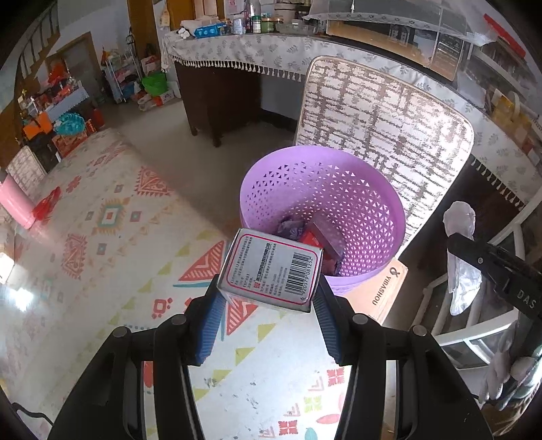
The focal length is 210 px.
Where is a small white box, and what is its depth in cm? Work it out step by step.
Position in the image: (271, 272)
Endpoints: (226, 257), (317, 282)
Apparent size = √((317 − 226)² + (282 − 257)²) = 94 px
Real size ≈ 4.6 cm
Distance from the camera = focal length × real size ÷ apparent size = 210 × 4.6 ÷ 94 = 10.3 cm
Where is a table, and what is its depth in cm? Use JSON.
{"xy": [257, 58], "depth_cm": 72.3}
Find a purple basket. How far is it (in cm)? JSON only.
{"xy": [366, 190], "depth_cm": 30.2}
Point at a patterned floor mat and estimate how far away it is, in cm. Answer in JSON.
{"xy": [112, 244], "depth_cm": 22.5}
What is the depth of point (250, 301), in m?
0.096
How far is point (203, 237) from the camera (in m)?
0.231
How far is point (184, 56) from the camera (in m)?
0.948
